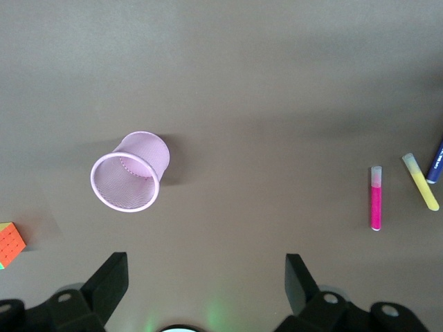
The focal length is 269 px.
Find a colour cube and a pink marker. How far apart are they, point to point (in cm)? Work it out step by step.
Colour cube: at (10, 243), depth ≈ 49.1 cm
Pink marker: at (375, 199), depth ≈ 46.8 cm
Difference across the image ≈ 66.5 cm
Depth difference = 49.1 − 46.8 = 2.3 cm
Distance = √(difference across the image² + depth difference²) = √(66.5² + 2.3²) = 66.5 cm
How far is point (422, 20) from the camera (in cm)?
35.4
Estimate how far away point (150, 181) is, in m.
0.439
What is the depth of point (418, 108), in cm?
40.6
